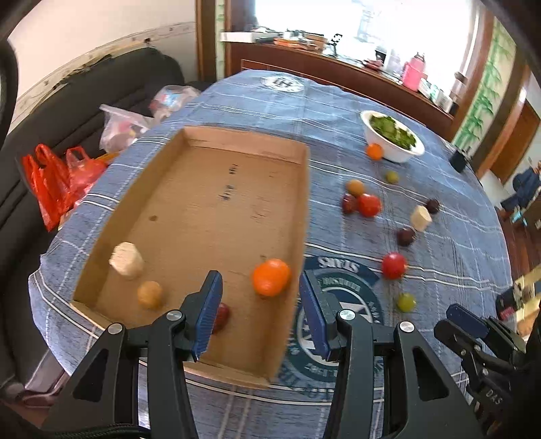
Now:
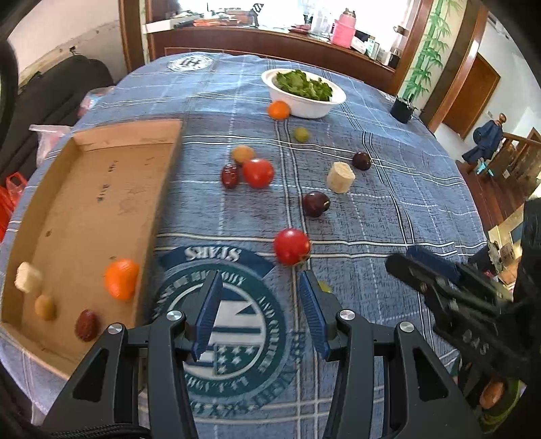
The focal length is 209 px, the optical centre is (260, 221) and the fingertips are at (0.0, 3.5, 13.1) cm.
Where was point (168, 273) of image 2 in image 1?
[305, 276]
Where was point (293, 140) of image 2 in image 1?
[385, 181]
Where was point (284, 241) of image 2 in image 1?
[390, 263]
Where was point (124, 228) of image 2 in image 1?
[262, 231]
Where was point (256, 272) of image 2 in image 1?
[368, 282]
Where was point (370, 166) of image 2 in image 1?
[438, 211]
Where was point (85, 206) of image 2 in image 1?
[205, 201]
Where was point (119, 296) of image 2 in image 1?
[269, 293]
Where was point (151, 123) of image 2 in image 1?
[274, 139]
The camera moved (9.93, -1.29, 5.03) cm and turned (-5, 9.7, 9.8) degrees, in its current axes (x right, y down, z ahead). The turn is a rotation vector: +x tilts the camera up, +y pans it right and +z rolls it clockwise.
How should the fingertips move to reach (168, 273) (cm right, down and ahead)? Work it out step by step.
In image 1: (305, 276)
Lens distortion: too large to triangulate
Depth: about 16.9 cm
Right of the camera: about -8.2 cm
Down from the camera: about 4.7 cm
Offset = (right, down, depth) - fingertips = (-8.2, 4.7, 16.9) - (0.0, 3.5, 13.1) = (-8.2, 1.2, 3.8) cm
Would the fingertips close on that exact spot? no
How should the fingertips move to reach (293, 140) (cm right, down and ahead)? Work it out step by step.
In image 1: (385, 181)
Lens distortion: too large to triangulate
Depth: about 28.4 cm
Right of the camera: about 4.8 cm
Down from the camera: about -11.7 cm
Offset = (right, down, depth) - fingertips = (4.8, -11.7, 28.4) - (0.0, 3.5, 13.1) = (4.8, -15.2, 15.3) cm
Would the fingertips close on that exact spot? no
